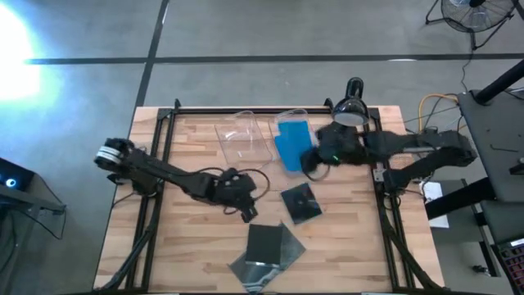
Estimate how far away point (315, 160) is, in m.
0.74
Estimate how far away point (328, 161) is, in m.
0.74
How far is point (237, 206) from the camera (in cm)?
70.6
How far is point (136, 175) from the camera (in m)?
0.82
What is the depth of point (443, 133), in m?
0.64
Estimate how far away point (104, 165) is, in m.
0.66
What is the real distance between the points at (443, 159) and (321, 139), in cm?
34.3
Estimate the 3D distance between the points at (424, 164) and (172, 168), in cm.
73.2
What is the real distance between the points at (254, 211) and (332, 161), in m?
0.28
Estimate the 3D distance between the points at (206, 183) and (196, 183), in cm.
2.9
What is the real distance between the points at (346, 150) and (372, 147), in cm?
5.9
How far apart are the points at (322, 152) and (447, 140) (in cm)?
30.0
